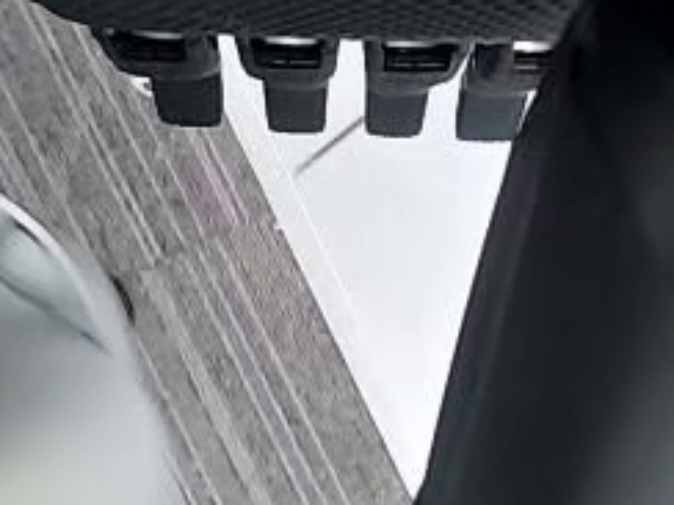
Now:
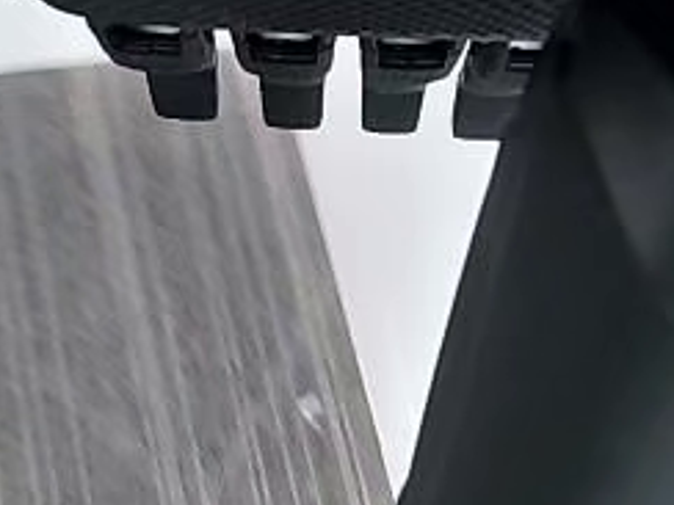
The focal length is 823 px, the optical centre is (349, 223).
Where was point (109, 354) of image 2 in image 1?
out of view
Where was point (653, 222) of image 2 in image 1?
on the gripper
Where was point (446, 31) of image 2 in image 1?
on the gripper
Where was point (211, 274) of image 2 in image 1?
out of view
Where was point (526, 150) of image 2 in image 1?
on the gripper
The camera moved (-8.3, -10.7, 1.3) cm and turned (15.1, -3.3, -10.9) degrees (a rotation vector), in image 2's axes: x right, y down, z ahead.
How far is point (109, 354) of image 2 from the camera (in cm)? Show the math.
Same point in image 1: out of view, so can't triangulate
Estimated depth ≈ 59.5 cm
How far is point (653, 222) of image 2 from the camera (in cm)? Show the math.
Same point in image 1: it moves with the camera, so can't triangulate
Estimated depth ≈ 4.4 cm
